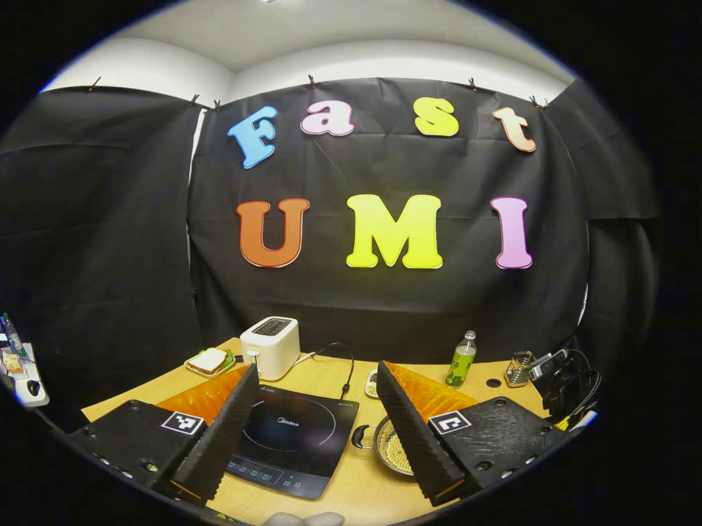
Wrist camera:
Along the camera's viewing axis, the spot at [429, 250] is 31.2 inches out.
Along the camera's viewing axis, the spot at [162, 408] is 2.2 inches out.
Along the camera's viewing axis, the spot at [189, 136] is 30.7 inches out.
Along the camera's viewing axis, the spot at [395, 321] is 31.4 inches out.
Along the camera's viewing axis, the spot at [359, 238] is 32.7 inches out.
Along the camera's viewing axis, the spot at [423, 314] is 30.8 inches out.
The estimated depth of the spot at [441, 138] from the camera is 29.4 inches.
